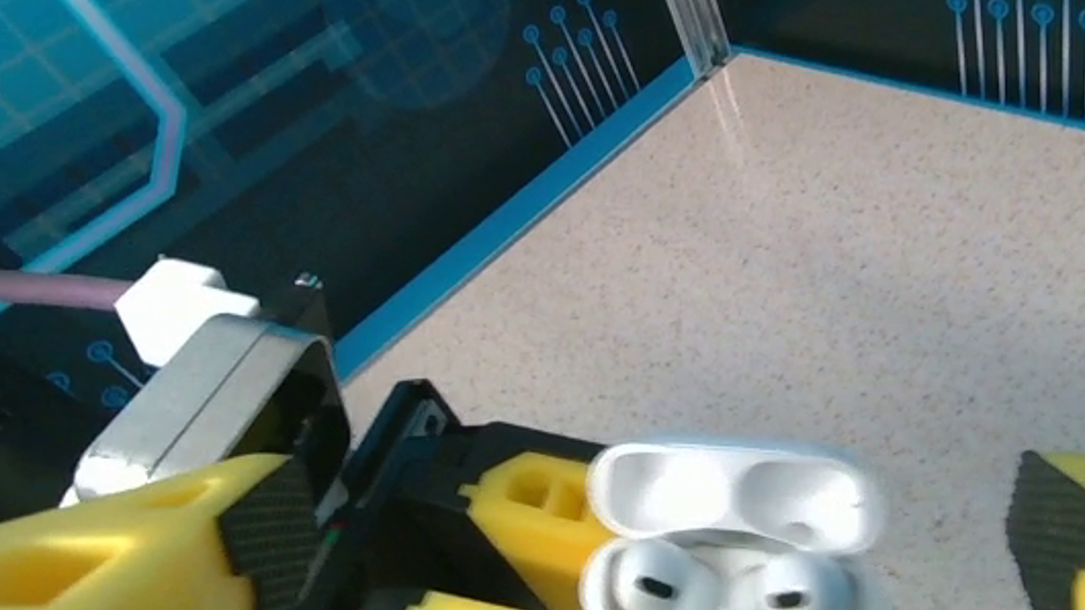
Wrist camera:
Input: If the pale white charging case seen at (738,504) had to go to where the case lid seen at (801,496) is, what would the move be in the camera's left/right, up/down and forward/back directions? [mm]
Output: Right by 12 millimetres / up by 2 millimetres / back by 2 millimetres.
Input: Going from the case lid seen at (801,496) to the white earbud seen at (660,586), what are the camera-frame left/right, up/down and forward/back distances? [mm]
Output: Left by 28 millimetres / down by 17 millimetres / back by 2 millimetres.
Input: width of the case lid seen at (801,496) less than 29 millimetres?
Output: Yep.
